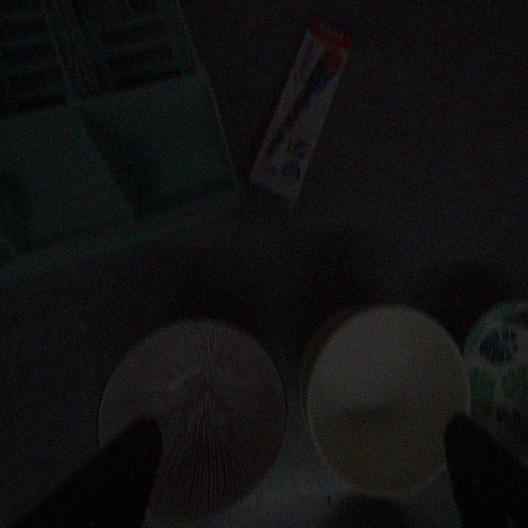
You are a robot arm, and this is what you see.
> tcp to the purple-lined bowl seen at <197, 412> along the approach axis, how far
9.2 centimeters.
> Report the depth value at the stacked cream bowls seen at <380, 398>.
24.5 centimeters.
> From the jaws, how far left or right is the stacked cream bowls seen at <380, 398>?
6.6 centimeters to the right.
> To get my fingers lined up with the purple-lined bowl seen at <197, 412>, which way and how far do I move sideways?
7.9 centimeters to the left.
